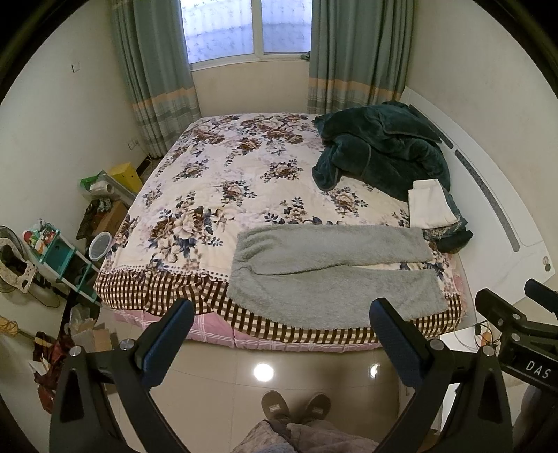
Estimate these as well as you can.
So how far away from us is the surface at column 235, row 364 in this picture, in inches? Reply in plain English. In camera coordinates, the surface at column 235, row 364 has a depth of 38 in.
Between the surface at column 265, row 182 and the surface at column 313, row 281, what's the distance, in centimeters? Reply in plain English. The direct distance between the surface at column 265, row 182 and the surface at column 313, row 281 works out to 58 cm.
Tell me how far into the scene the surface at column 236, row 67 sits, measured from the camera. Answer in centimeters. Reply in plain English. Along the camera's viewing axis, the surface at column 236, row 67 is 145 cm out.
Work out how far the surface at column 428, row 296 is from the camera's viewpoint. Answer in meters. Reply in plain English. The camera is separated from the surface at column 428, row 296 by 0.69 m.
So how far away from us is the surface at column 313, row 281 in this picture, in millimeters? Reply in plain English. The surface at column 313, row 281 sits 751 mm from the camera.
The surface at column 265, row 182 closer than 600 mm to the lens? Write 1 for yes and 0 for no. 0
